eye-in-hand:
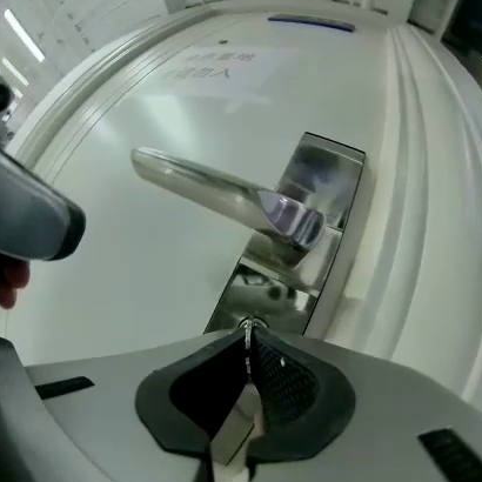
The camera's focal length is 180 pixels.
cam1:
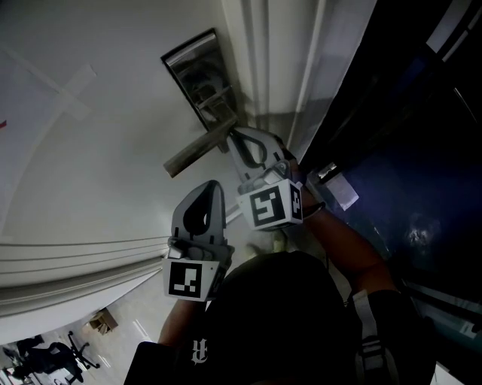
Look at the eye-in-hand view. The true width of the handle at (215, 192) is 0.022 meters.
